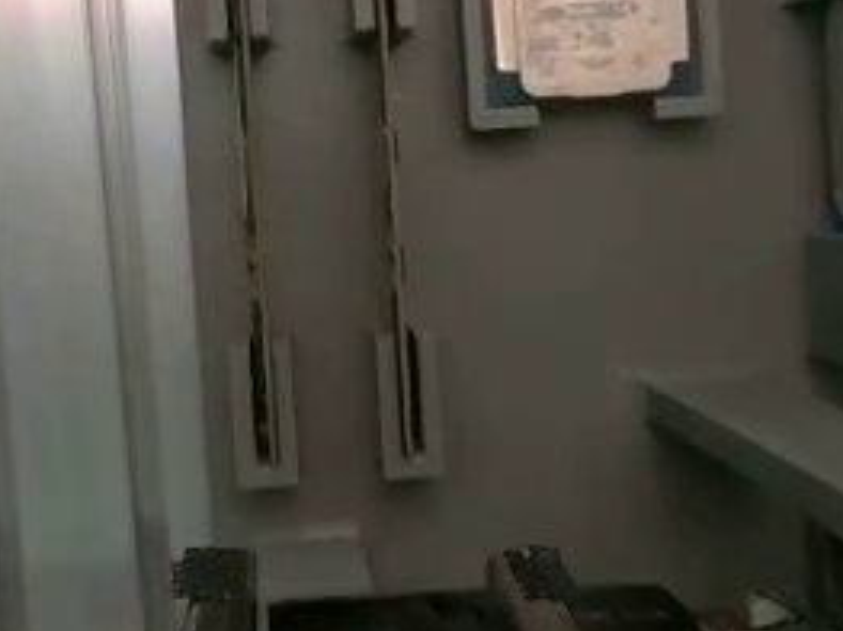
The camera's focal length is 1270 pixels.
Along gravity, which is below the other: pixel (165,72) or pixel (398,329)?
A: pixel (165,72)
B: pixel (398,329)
A
